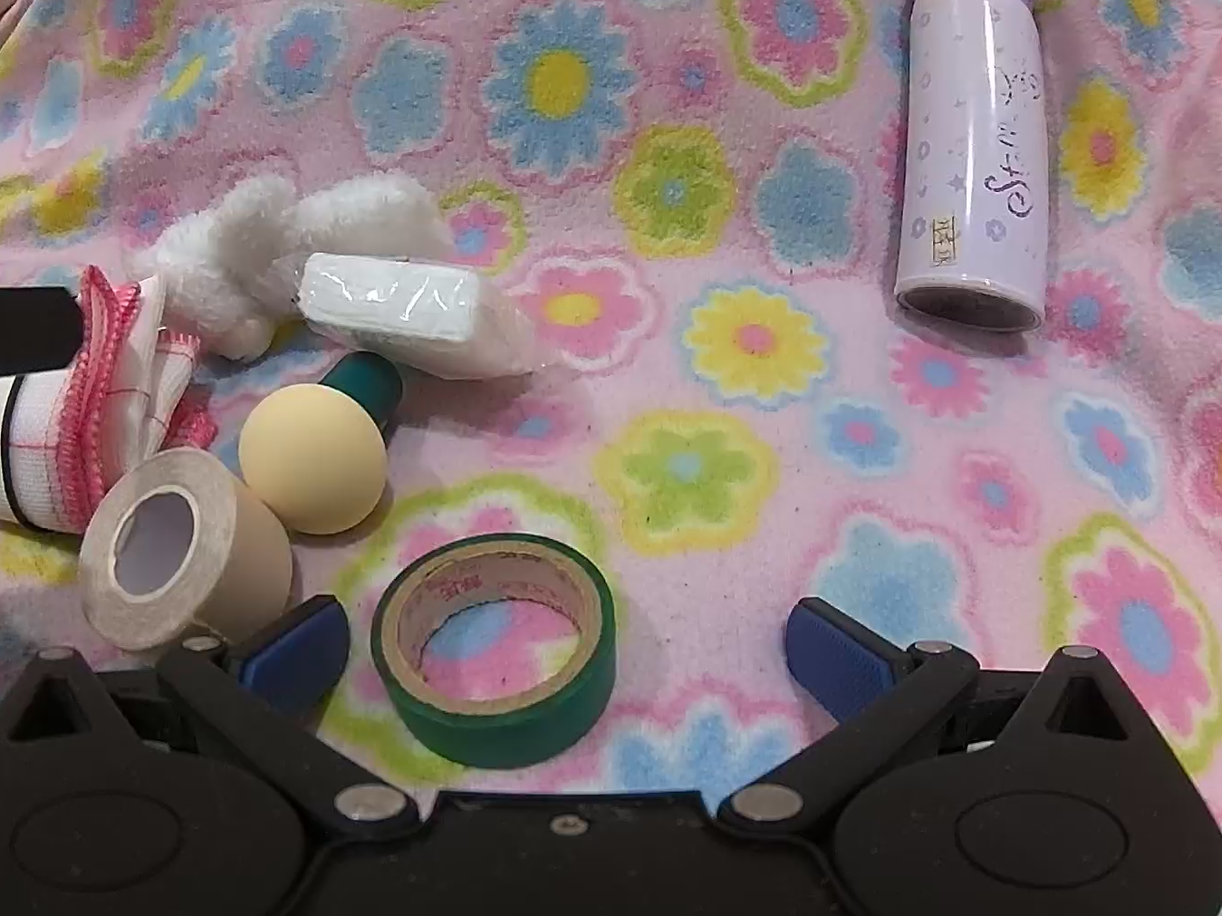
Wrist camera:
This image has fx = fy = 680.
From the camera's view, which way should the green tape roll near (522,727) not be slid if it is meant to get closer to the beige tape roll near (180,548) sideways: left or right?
right
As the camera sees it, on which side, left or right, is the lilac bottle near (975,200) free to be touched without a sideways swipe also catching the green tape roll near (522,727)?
right
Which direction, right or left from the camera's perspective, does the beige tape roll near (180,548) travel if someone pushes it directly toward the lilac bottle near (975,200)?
right
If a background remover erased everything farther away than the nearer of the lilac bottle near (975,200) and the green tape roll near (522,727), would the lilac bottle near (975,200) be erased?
yes
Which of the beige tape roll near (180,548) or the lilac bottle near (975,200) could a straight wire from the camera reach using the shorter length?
the beige tape roll
